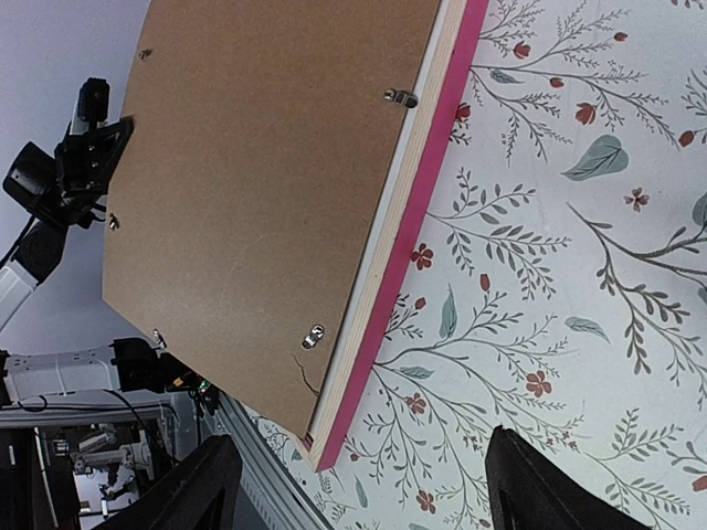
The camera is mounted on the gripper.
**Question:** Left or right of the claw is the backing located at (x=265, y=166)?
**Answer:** left

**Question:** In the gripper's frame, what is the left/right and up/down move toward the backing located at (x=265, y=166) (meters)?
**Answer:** 0.066 to the left and 0.039 up

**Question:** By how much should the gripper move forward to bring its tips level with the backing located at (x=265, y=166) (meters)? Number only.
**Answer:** 0.208

